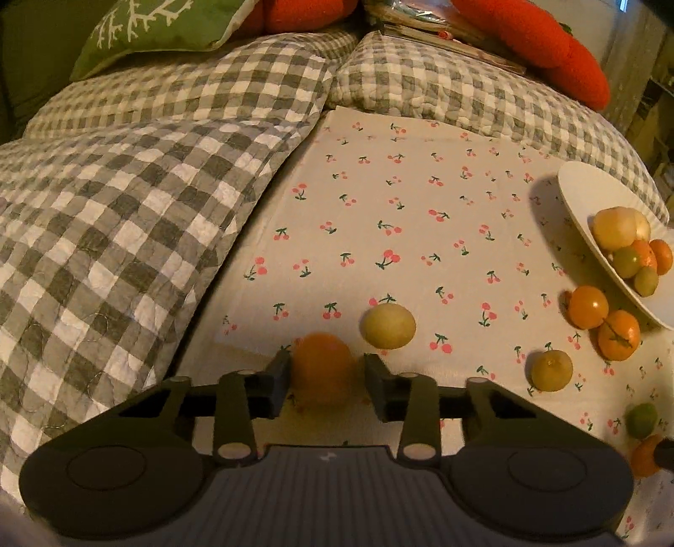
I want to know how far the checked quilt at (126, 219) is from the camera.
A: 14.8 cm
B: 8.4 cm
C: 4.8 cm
A: 14.8 cm
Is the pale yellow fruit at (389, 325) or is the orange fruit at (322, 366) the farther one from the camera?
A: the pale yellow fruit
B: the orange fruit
A: the pale yellow fruit
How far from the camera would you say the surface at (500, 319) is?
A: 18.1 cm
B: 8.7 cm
A: 18.1 cm
